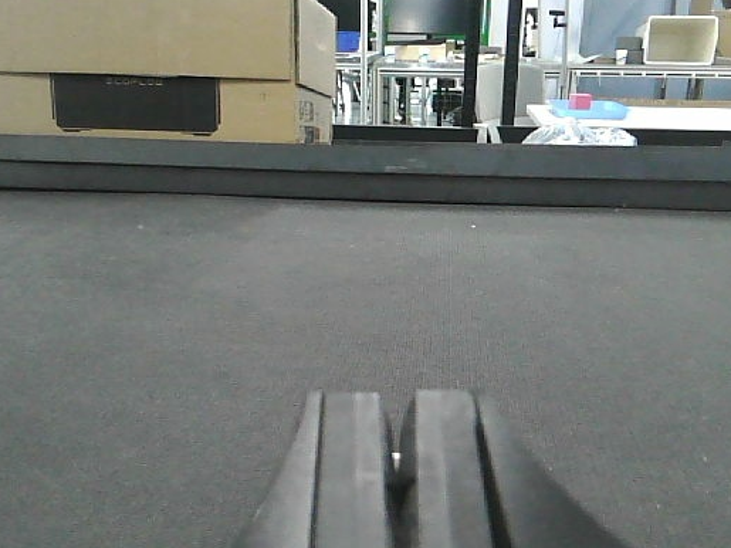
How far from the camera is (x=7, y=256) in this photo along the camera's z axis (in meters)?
0.748

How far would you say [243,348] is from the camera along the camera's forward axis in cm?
53.6

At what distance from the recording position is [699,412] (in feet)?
1.452

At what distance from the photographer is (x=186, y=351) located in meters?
0.531

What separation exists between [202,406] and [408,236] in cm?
40.3

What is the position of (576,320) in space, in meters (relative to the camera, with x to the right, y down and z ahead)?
(0.175, 0.038, 0.578)

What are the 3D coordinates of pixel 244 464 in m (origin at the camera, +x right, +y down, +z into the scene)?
(-0.066, 0.105, 0.395)

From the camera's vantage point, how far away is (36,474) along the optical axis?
38.9 cm

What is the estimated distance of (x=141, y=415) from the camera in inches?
17.58

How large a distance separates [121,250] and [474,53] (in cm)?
131.5

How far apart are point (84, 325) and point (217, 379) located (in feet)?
0.510

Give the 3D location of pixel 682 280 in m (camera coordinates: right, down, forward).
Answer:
(0.303, 0.006, 0.666)

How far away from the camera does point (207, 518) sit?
1.157 feet

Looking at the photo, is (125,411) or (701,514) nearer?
(701,514)

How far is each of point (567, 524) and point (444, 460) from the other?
0.71 inches

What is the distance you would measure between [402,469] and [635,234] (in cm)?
78.0

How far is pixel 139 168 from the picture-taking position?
99.6 centimetres

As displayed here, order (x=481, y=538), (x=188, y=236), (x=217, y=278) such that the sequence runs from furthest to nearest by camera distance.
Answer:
(x=188, y=236)
(x=217, y=278)
(x=481, y=538)

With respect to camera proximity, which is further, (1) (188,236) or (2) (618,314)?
(1) (188,236)

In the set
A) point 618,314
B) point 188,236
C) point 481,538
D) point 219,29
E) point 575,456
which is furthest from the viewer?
point 219,29

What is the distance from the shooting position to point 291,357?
1.706ft

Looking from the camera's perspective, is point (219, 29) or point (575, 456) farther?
point (219, 29)

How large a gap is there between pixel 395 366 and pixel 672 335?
22.5cm
